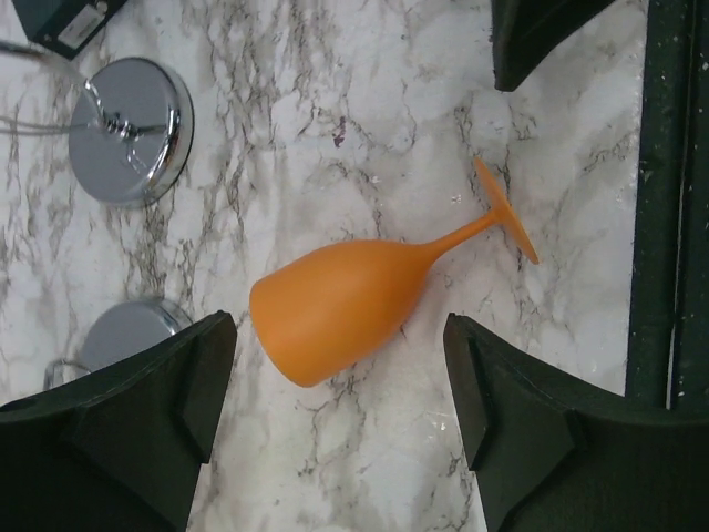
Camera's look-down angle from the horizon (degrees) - 68°
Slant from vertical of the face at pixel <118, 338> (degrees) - 84°
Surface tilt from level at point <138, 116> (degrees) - 3°
